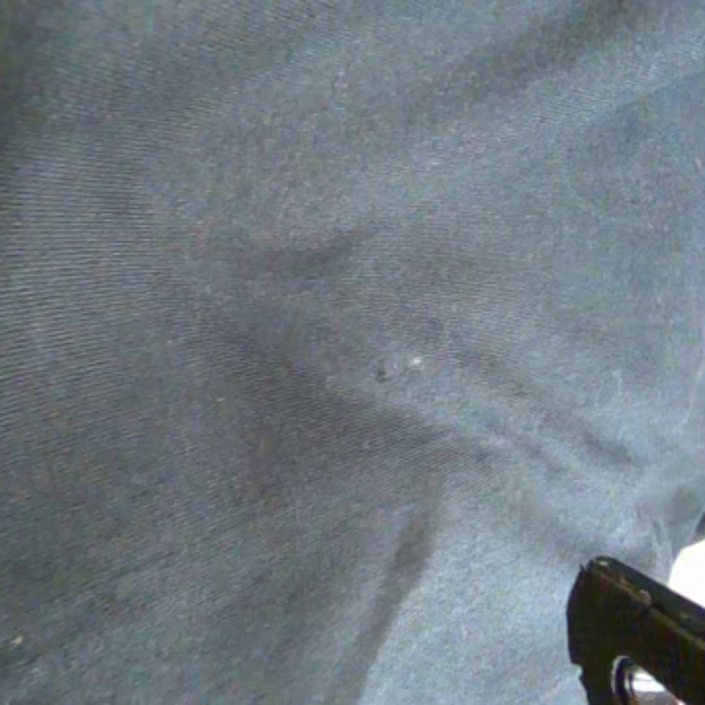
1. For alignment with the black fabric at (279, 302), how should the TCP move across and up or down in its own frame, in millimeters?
2 millimeters right and 28 millimeters up
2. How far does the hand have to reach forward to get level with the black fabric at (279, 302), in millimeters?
42 millimeters
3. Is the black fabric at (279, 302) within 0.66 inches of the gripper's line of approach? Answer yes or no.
No
